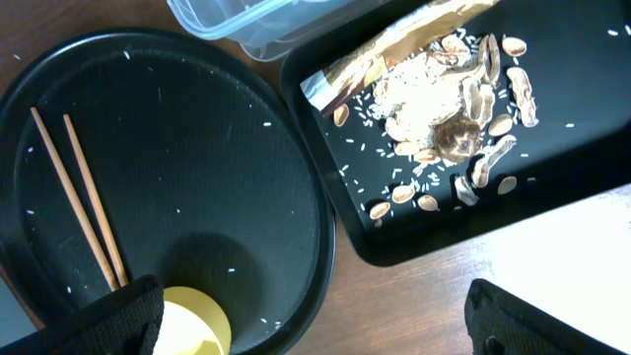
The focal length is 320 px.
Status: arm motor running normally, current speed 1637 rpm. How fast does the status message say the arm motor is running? 1637 rpm
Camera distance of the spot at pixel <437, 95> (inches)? About 10.1 in.
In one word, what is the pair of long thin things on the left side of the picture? Chopsticks
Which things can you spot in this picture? Two black trays, chopsticks, a yellow cup, peanut shells, a gold wrapper and a clear plastic container
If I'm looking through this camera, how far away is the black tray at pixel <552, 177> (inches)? About 10.3 in.
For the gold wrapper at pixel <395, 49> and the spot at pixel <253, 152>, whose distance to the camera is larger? The spot at pixel <253, 152>.
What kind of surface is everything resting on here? Everything is resting on a brown wooden surface.
